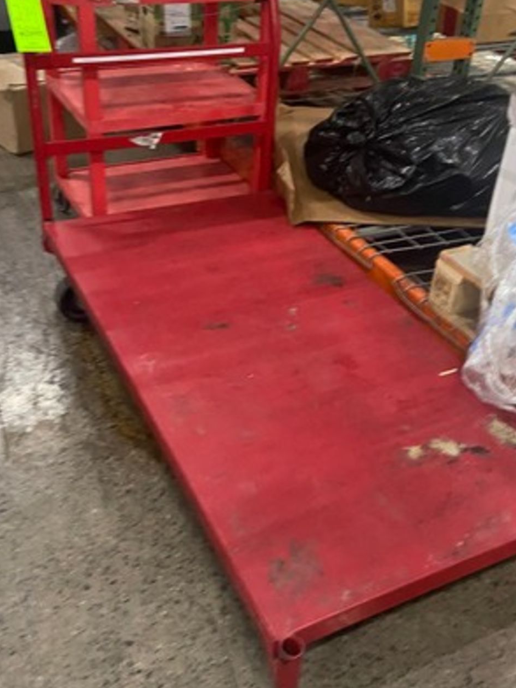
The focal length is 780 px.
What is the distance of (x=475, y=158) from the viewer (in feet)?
7.14

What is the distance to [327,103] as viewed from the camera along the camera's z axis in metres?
3.33

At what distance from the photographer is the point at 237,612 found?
1552 mm

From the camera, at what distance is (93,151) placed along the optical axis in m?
2.15

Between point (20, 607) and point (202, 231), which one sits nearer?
point (20, 607)

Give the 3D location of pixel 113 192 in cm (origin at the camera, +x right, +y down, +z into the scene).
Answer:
(-45, -47, 244)

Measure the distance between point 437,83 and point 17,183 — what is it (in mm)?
1715

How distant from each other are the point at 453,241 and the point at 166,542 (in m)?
1.25

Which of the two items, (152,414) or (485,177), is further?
(485,177)

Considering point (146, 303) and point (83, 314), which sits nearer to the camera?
point (146, 303)

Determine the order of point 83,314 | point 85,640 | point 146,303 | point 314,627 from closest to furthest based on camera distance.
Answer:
1. point 314,627
2. point 85,640
3. point 146,303
4. point 83,314

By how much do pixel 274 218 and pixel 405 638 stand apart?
1.31 meters

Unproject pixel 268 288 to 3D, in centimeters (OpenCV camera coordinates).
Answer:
(3, -15, 206)

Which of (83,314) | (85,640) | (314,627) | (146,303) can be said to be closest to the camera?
(314,627)

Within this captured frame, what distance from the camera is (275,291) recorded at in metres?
2.05

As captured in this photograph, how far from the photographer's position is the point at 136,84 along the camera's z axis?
7.86ft

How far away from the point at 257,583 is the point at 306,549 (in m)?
0.11

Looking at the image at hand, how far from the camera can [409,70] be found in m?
3.30

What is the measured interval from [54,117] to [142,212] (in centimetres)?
44

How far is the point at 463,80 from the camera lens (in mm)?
2430

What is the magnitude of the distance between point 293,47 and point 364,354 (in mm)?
1597

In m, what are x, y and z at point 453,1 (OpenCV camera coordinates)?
(1.01, -1.76, 3.92)

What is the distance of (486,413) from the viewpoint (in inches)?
66.3
